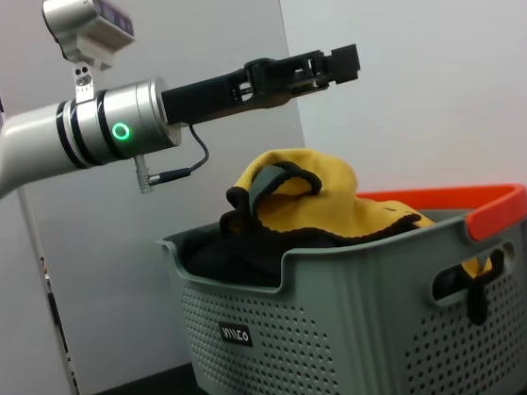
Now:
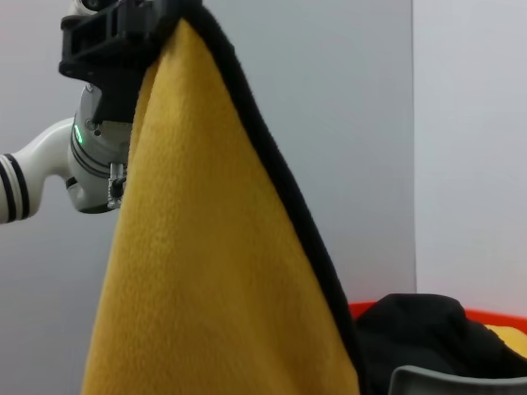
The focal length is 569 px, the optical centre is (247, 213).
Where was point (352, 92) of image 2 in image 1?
[215, 2]
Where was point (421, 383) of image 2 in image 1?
[306, 260]
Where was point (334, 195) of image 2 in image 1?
hidden
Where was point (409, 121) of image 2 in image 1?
[277, 23]
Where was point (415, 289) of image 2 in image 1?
hidden
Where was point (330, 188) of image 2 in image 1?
hidden
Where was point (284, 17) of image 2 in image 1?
out of view
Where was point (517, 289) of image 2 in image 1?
[394, 166]
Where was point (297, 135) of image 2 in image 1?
[169, 54]
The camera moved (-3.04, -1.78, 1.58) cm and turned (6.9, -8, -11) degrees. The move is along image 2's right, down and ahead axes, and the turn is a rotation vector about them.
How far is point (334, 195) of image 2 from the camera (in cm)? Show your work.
In image 1: hidden, so can't triangulate
Estimated depth ≈ 78.7 cm
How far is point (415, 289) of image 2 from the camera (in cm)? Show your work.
In image 1: hidden, so can't triangulate
Estimated depth ≈ 81.4 cm
